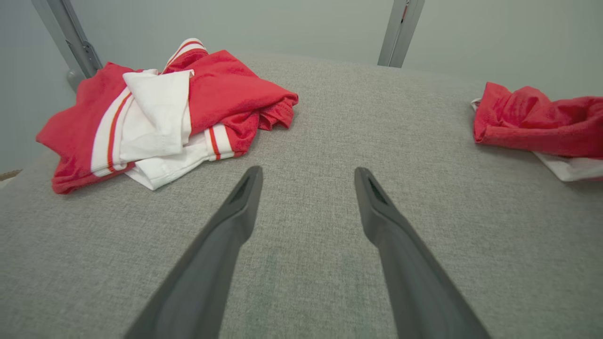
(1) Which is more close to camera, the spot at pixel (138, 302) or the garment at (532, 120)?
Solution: The spot at pixel (138, 302).
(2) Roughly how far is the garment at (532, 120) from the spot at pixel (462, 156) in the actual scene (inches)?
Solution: That's roughly 3 in.
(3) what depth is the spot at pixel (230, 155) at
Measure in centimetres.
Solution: Depth: 19 cm.
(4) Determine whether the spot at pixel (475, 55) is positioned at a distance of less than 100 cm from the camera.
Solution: Yes.
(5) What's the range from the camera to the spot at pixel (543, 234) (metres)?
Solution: Maybe 0.16 m.
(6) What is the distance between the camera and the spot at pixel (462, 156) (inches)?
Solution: The camera is 8 in from the spot at pixel (462, 156).
